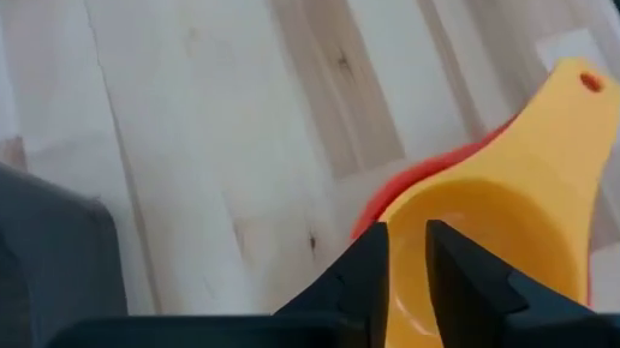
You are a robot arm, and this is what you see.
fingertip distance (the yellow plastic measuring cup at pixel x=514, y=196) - 4cm
